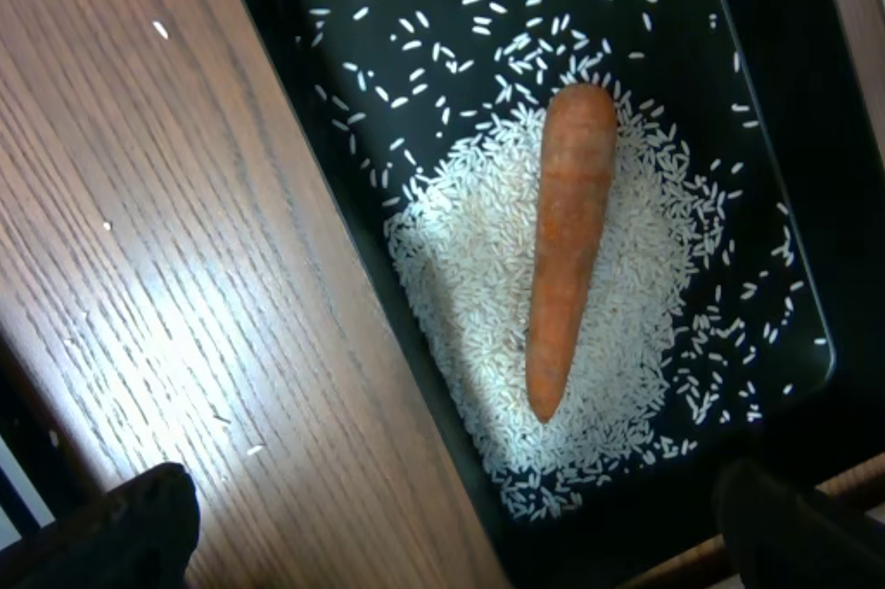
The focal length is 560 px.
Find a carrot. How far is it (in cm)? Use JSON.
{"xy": [581, 125], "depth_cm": 20.1}
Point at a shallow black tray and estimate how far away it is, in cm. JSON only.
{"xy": [571, 558], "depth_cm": 22.8}
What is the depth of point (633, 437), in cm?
24.6
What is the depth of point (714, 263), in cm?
24.0
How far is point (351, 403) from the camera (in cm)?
23.1
